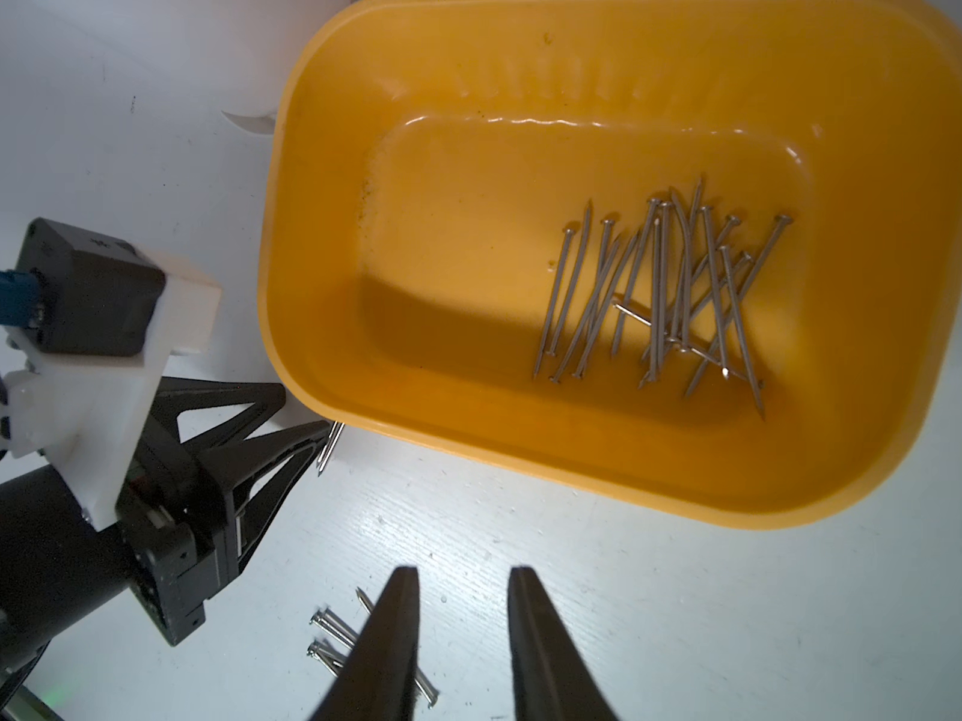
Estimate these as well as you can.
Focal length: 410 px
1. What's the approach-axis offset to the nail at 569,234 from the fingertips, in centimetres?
Estimated 14.3cm.
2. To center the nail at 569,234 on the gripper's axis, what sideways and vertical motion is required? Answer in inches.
Shift 2.1in to the right and 1.9in up.
